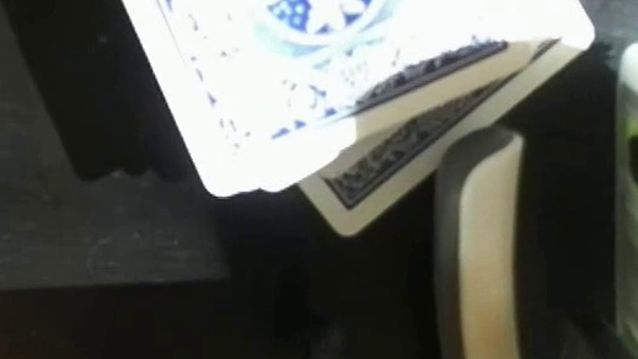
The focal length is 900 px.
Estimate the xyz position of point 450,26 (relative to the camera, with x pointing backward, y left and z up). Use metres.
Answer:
(-0.172, -0.024, 0.028)

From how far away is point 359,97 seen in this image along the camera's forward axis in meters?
0.169

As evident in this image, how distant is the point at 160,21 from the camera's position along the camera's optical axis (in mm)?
159

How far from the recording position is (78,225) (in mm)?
174

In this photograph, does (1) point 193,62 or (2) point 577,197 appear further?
(2) point 577,197

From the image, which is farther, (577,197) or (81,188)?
(577,197)

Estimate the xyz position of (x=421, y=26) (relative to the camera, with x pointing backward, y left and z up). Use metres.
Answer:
(-0.170, -0.019, 0.028)

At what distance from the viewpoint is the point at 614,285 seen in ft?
0.662

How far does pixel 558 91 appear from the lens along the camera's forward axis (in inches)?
7.44

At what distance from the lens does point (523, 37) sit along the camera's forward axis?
0.583 feet

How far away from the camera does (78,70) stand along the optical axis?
0.168 metres

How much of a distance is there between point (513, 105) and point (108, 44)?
0.265ft

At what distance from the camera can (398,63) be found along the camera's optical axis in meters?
0.170

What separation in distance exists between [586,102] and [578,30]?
0.051 feet

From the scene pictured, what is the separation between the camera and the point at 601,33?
188 mm

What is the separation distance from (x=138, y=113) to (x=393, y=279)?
0.207 ft

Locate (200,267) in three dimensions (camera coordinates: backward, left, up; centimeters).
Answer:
(-18.1, 2.4, -1.8)

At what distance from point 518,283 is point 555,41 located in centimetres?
5.2

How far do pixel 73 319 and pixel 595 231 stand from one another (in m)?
0.113

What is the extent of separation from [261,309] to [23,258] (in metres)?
0.048

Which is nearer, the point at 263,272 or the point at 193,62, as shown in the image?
the point at 193,62
